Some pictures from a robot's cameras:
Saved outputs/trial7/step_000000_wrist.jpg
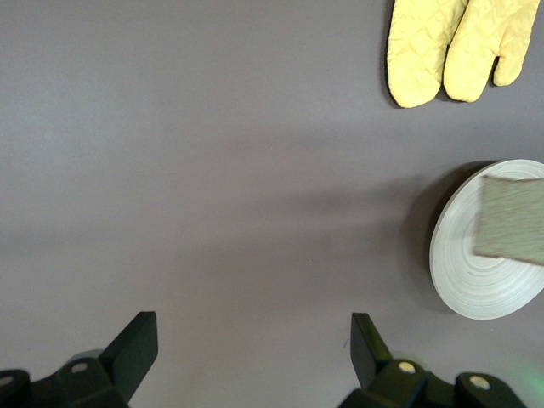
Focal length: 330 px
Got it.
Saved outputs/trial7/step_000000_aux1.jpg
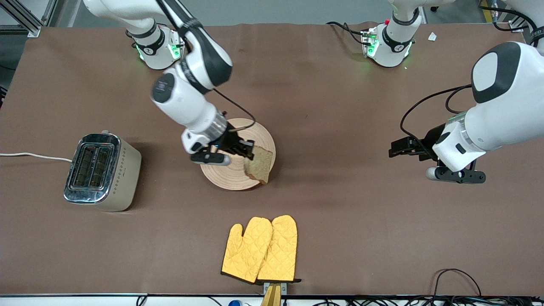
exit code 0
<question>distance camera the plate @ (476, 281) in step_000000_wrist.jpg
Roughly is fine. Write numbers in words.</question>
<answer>sixty-one centimetres</answer>
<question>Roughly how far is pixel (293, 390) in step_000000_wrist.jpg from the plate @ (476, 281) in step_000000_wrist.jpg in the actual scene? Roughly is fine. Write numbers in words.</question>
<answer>thirty-nine centimetres</answer>
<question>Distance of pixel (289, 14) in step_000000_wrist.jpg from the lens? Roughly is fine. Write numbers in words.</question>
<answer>forty-five centimetres</answer>
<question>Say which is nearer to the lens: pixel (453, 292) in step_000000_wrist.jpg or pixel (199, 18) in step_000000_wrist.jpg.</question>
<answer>pixel (199, 18) in step_000000_wrist.jpg</answer>
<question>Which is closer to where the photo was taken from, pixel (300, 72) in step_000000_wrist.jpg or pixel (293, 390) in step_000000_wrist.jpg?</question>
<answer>pixel (300, 72) in step_000000_wrist.jpg</answer>
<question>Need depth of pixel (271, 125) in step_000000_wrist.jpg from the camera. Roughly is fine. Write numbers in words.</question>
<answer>forty-eight centimetres</answer>
